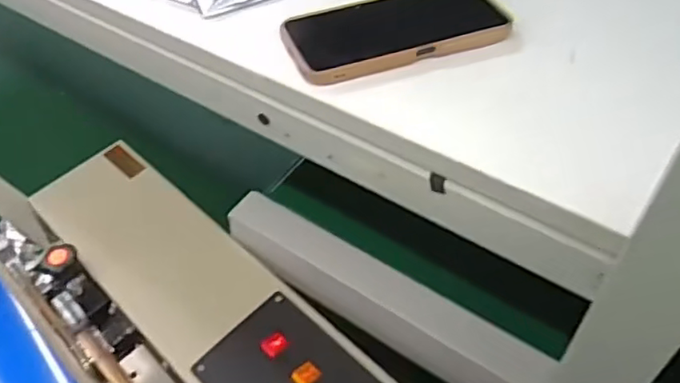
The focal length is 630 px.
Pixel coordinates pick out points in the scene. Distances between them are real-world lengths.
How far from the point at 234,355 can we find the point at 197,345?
37 mm

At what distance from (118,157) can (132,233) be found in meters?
0.112

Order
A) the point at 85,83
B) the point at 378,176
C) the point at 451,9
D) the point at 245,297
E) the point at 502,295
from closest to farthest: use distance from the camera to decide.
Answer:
the point at 378,176, the point at 451,9, the point at 502,295, the point at 245,297, the point at 85,83

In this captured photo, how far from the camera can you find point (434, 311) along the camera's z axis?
567mm

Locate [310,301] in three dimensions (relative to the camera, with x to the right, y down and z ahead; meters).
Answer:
(-0.032, 0.107, 0.630)

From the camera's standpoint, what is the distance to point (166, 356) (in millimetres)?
584

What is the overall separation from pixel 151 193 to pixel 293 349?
25.1 cm

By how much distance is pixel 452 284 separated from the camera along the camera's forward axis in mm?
586

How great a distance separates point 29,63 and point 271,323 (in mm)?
903

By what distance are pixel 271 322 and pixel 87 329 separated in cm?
19.3

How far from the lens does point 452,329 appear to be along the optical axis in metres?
0.553

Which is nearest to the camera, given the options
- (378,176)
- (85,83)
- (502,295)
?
(378,176)

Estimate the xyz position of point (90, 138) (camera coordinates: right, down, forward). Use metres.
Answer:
(-0.504, -0.106, 1.211)

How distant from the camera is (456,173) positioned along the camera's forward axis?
0.403m

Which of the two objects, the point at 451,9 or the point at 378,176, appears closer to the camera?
the point at 378,176

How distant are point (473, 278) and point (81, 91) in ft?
3.056

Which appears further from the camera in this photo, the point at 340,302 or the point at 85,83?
the point at 85,83

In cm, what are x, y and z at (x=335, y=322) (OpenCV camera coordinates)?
(-0.7, 12.3, 61.2)

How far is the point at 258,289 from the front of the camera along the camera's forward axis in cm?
62.1

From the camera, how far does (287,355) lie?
22.91 inches

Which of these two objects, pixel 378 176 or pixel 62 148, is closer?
pixel 378 176

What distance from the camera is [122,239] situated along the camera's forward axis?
667mm

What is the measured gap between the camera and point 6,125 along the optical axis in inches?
48.09
